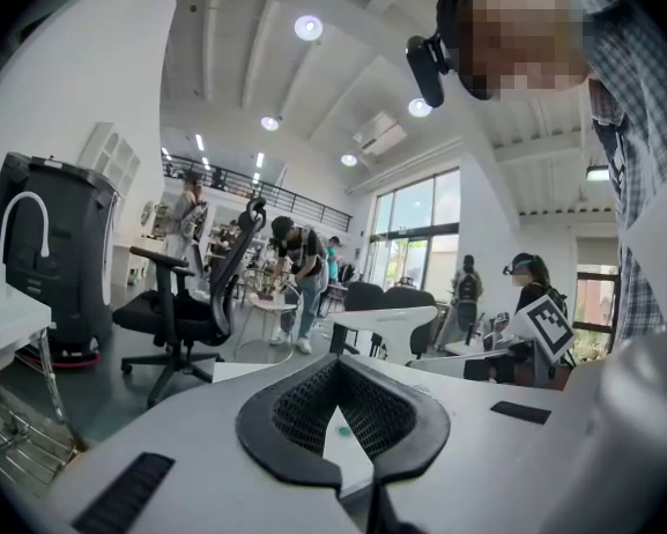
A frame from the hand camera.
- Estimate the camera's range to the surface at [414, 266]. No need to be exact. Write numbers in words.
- Four hundred forty-two centimetres.
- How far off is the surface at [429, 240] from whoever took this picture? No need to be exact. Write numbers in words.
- Four hundred seventeen centimetres.
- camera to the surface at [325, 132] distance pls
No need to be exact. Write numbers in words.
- Four hundred fifty-seven centimetres.
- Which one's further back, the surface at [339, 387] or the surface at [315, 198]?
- The surface at [315, 198].
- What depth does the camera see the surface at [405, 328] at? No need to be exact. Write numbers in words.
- Twenty centimetres.
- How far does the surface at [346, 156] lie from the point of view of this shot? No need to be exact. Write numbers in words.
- Four hundred eighty-one centimetres.
